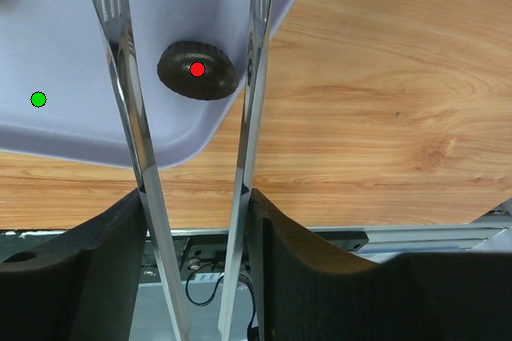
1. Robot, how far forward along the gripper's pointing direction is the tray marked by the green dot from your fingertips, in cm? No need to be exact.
5 centimetres
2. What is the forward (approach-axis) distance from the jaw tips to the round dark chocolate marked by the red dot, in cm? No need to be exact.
4 centimetres
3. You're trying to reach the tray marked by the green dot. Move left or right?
left
